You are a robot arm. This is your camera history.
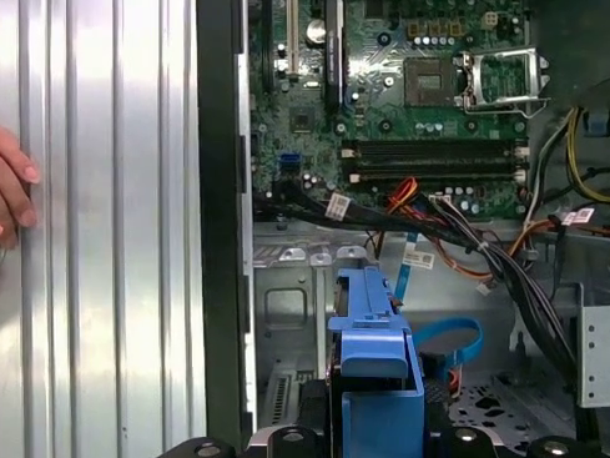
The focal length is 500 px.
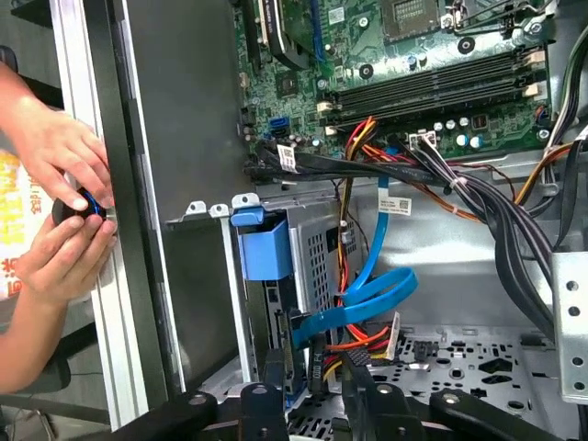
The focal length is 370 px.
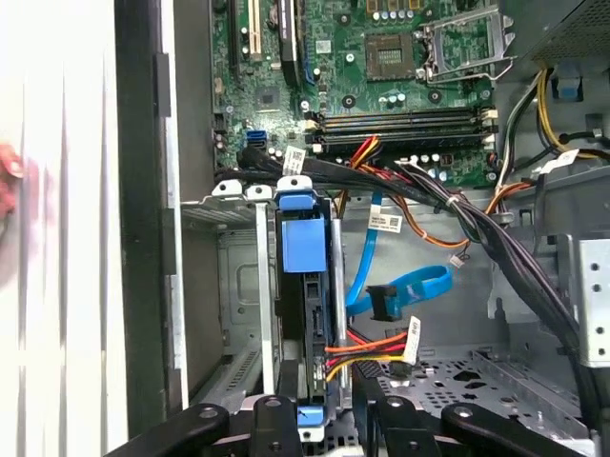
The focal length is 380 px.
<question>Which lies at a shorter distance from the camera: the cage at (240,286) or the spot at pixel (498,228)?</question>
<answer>The spot at pixel (498,228).</answer>
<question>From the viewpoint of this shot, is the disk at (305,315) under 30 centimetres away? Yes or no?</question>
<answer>Yes.</answer>
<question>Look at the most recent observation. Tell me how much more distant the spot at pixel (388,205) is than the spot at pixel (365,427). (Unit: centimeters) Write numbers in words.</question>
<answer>Eighteen centimetres.</answer>
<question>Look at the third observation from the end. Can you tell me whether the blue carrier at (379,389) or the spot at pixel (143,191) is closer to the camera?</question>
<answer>The blue carrier at (379,389).</answer>
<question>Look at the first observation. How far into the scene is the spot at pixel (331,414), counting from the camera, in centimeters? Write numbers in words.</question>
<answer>Thirteen centimetres.</answer>
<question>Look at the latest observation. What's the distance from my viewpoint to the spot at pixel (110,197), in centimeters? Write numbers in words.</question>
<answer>Thirty-six centimetres.</answer>
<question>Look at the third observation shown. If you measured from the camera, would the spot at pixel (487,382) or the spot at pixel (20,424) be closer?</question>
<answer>The spot at pixel (487,382).</answer>
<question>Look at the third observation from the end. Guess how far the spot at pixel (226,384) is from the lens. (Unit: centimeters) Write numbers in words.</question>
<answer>Twenty-seven centimetres.</answer>
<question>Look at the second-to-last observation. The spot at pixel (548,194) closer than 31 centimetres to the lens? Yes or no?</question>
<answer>Yes.</answer>
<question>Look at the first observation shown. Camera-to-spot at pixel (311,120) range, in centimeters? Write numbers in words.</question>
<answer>Forty-two centimetres.</answer>
